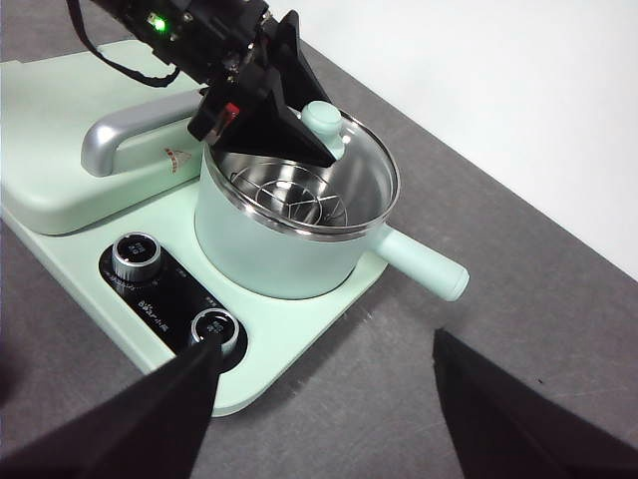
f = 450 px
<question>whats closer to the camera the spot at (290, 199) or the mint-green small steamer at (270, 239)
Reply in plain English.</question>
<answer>It looks like the mint-green small steamer at (270, 239) is nearer.</answer>
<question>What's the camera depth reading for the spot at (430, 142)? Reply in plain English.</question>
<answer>Close to 71.5 cm.</answer>
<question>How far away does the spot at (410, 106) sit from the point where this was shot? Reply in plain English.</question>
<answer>It's 74.6 cm away.</answer>
